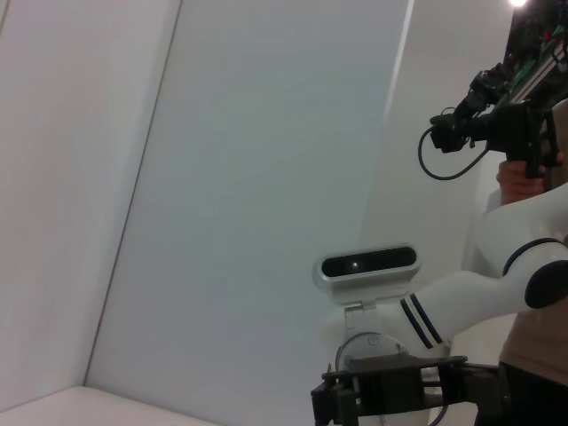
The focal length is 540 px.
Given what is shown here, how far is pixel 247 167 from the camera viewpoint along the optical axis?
903 millimetres

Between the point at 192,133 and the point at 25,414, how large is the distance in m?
0.491

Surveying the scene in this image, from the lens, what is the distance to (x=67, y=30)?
66.9cm

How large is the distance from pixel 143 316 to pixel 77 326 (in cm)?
10.3

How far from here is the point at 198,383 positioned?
86.6 centimetres

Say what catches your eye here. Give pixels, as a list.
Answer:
- person [532, 177]

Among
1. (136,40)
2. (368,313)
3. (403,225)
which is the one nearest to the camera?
(368,313)

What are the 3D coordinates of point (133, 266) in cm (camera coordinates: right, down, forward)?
(-24.2, 8.6, 91.0)

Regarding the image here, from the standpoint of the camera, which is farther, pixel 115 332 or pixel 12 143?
pixel 115 332

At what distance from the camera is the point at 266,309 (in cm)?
86.5

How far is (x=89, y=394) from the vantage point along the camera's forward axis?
0.850 meters

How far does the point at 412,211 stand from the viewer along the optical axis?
5.840ft

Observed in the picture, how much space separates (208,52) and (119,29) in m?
0.188

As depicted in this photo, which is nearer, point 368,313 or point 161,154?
point 368,313

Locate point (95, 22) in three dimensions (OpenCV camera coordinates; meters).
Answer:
(-0.243, -0.257, 0.726)

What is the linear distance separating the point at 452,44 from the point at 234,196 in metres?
1.266

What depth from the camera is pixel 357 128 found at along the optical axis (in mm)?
874

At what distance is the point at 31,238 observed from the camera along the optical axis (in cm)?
68.4
